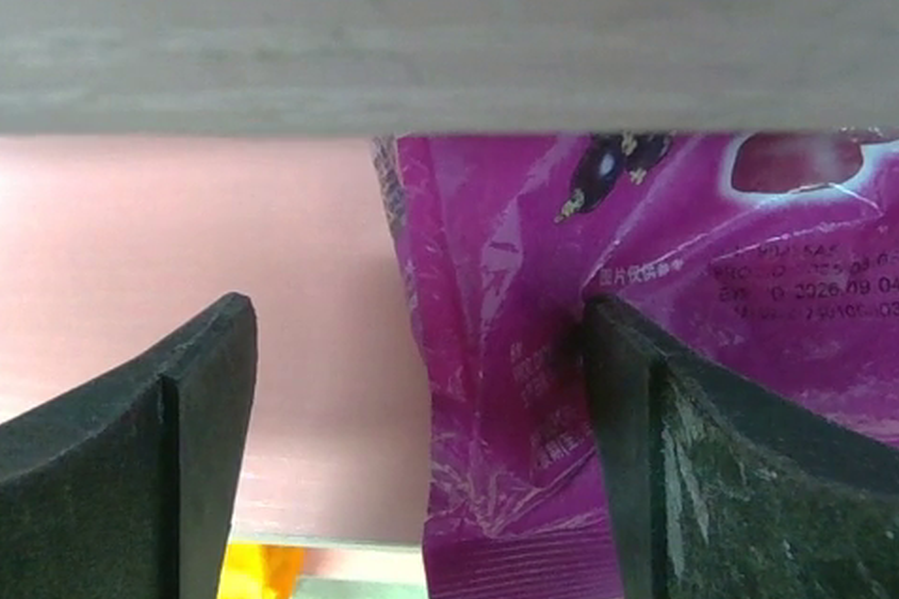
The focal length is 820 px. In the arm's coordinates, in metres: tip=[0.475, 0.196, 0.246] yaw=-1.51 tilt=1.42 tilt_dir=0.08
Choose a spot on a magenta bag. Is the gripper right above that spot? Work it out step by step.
Magenta bag: at (864, 260)
Where the gripper would land: (419, 309)
Gap right in the picture ≈ 0.075 m
Gap up in the picture ≈ 0.000 m
Picture right, in the arm's axes = (cos(yaw), sin(yaw)) = (cos(-1.51), sin(-1.51)) = (0.061, -0.998)
Picture up, in the arm's axes = (-sin(yaw), cos(yaw)) = (0.998, 0.061)
Move = gap right * picture right + gap up * picture up = 0.075 * (0.061, -0.998) + 0.000 * (0.998, 0.061) = (0.005, -0.075) m
New position = tip + move = (0.475, 0.196) + (0.005, -0.075) = (0.480, 0.121) m
Length of the move = sqrt(0.005^2 + (-0.075)^2) = 0.075 m
Lined up (within 0.02 m)? 0.075 >= 0.02, so no
